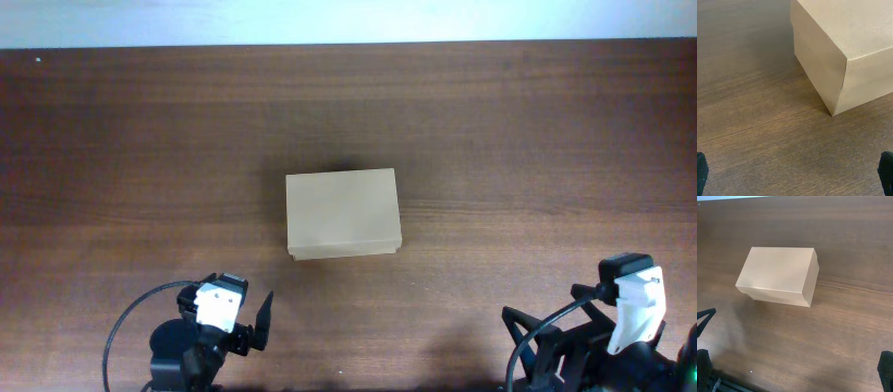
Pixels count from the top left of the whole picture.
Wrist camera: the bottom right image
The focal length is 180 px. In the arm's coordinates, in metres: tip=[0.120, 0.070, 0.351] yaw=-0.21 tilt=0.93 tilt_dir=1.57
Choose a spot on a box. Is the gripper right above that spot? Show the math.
Box: at (776, 271)
Going straight down, the gripper lands at: (837, 377)
Error right in the image ≈ -0.127 m
Error up in the image ≈ 0.249 m
Image right, in the arm's axes = (cos(yaw), sin(yaw)) = (cos(-0.21), sin(-0.21)) = (0.978, -0.208)
Image up, in the arm's axes = (-sin(yaw), cos(yaw)) = (0.208, 0.978)
Move = error right · image right + error up · image up = -0.127 · (0.978, -0.208) + 0.249 · (0.208, 0.978) = (-0.072, 0.270) m
Target = tip + move = (0.120, 0.070) + (-0.072, 0.270) = (0.048, 0.340) m
Length of the move = √((-0.072)² + 0.270²) = 0.279 m
Lined up (within 0.02 m)? 0.279 ≥ 0.02, so no
